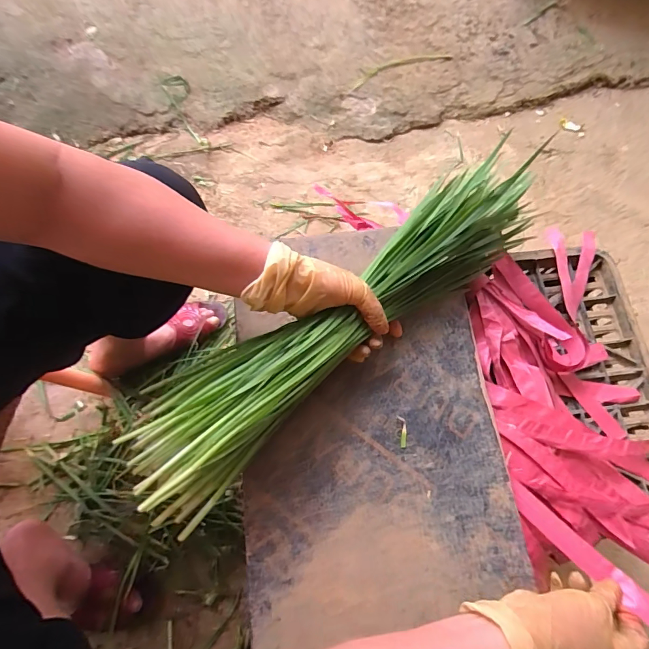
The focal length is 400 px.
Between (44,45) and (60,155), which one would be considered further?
(44,45)

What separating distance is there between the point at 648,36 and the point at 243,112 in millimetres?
999

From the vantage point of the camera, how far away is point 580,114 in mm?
919

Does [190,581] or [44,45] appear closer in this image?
[190,581]

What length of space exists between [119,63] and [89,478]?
83.9cm

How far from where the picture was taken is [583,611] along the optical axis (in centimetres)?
30.2

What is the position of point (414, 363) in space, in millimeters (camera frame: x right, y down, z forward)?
(96, 41, 425)

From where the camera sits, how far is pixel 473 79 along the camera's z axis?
915 millimetres

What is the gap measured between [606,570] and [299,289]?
36.9 centimetres

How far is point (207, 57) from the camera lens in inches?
35.26

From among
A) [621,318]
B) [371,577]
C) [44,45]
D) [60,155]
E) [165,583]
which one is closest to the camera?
[60,155]

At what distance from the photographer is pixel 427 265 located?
396 mm

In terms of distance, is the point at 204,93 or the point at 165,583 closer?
the point at 165,583

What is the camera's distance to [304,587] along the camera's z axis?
369 millimetres

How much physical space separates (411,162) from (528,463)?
69.0 centimetres

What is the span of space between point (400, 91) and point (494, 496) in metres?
0.86

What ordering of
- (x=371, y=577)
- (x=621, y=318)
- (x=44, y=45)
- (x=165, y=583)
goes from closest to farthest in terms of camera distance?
(x=371, y=577) < (x=621, y=318) < (x=165, y=583) < (x=44, y=45)

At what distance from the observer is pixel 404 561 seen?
37.6 centimetres

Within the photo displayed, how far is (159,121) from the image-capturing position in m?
0.87

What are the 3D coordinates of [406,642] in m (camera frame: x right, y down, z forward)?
(0.060, 0.233, 0.291)

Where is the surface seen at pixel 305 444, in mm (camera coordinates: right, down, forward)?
(-19, 122, 406)

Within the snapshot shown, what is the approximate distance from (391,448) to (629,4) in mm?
1272

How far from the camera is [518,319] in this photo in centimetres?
44.9
